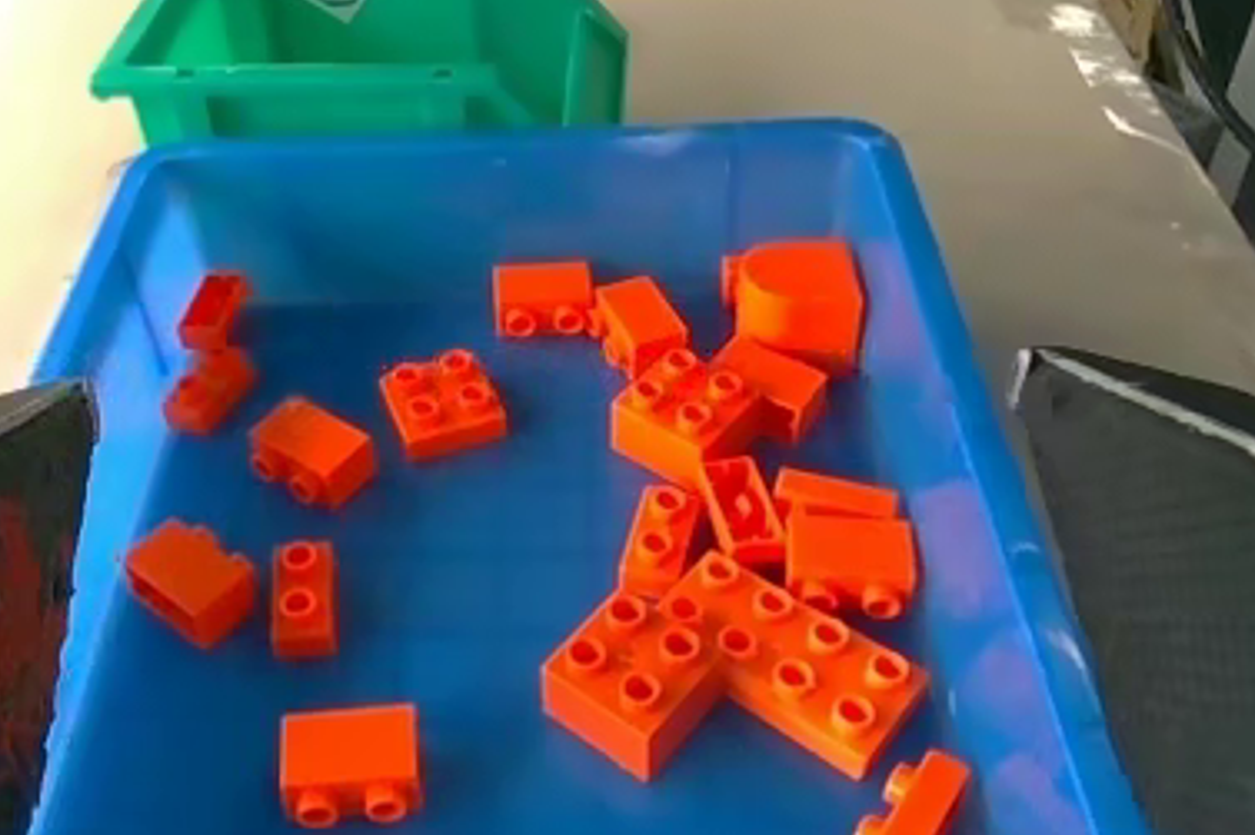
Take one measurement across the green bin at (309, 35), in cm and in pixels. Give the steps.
True size ≈ 17.2 cm
Edges: (115, 45), (614, 20)
Size in pixels = √((614 - 115)² + (45 - 20)²) = 500 px
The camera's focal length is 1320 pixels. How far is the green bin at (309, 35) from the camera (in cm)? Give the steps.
Distance = focal length · true size / size in pixels = 1320 · 17.2 / 500 = 45.4 cm
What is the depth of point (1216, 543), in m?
0.075
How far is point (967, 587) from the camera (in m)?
0.274
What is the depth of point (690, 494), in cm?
32.9
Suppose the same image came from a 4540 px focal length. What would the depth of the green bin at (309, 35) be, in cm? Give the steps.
Distance = focal length · true size / size in pixels = 4540 · 17.2 / 500 = 156.2 cm
